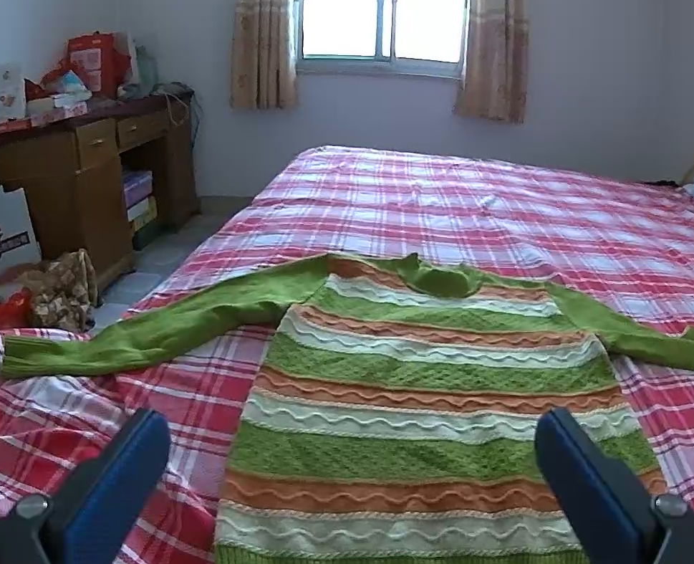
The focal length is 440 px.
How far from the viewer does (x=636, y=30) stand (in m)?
1.843

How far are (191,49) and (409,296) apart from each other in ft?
7.701

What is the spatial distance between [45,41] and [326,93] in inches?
62.88

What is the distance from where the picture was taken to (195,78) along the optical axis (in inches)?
90.33

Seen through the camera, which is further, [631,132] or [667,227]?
[631,132]

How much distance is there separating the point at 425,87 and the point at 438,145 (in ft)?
1.105

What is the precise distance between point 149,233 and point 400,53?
1.723 meters

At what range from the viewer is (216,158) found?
2.503 m

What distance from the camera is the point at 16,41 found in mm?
1395

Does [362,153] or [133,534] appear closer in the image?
[133,534]

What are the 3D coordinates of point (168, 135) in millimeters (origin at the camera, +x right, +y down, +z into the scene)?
(-953, -783, 2120)

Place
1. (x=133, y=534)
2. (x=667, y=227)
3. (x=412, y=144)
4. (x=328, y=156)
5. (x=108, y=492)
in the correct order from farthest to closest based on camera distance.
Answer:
(x=412, y=144) > (x=328, y=156) > (x=667, y=227) > (x=133, y=534) > (x=108, y=492)

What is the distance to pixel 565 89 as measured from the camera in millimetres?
2093

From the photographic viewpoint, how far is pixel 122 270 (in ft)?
5.979

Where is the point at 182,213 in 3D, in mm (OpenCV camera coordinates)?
(-957, -400, 2405)

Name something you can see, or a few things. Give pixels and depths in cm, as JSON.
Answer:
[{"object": "bed", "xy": [505, 228], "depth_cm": 88.3}, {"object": "knitted sweater", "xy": [433, 443], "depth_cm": 37.5}]

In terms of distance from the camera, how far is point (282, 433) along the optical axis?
381 mm

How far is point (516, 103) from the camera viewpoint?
2.129 m
